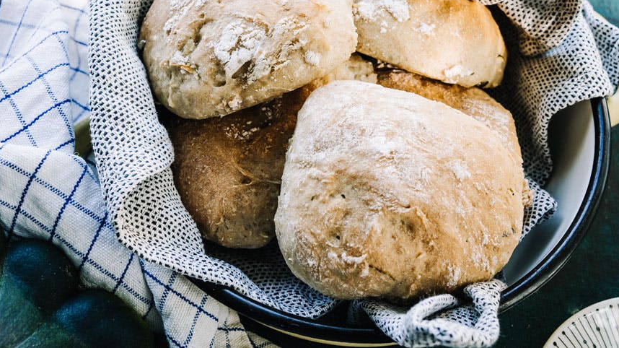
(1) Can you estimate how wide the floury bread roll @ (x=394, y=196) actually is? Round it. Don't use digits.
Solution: Eleven centimetres.
